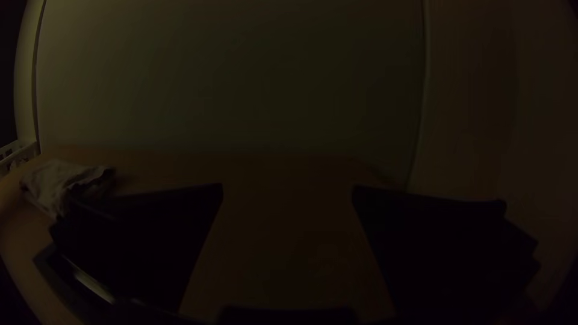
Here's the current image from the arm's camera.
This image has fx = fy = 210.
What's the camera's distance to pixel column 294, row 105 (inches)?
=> 22.5 in
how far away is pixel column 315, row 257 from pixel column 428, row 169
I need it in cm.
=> 62.1 cm
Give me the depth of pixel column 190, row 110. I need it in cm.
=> 54.6 cm
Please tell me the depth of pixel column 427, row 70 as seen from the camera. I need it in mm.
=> 581 mm
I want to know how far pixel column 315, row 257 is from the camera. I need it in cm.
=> 22.4 cm
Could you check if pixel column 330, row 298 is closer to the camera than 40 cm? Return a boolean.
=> True
